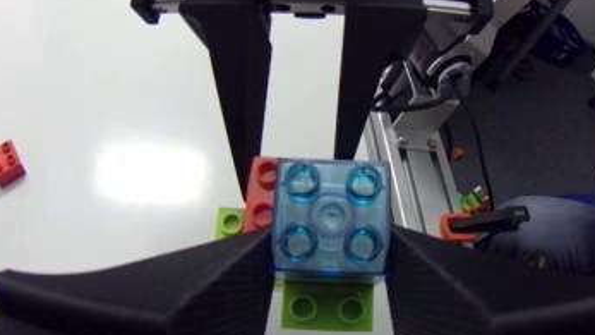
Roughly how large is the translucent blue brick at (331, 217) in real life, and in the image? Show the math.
Actual size ≈ 3.0 cm
Opposite edges: (273, 216), (392, 219)
Size in the image = √((392 - 273)² + (219 - 216)²) = 119 px
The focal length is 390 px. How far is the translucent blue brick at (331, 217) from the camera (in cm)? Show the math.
Distance from the camera = focal length × actual size / size in the image = 390 × 3.0 / 119 = 9.8 cm
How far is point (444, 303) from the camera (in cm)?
5.3
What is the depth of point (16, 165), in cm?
26.8
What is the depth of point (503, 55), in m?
1.96
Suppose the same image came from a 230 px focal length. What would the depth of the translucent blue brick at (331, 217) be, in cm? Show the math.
Distance from the camera = focal length × actual size / size in the image = 230 × 3.0 / 119 = 5.8 cm
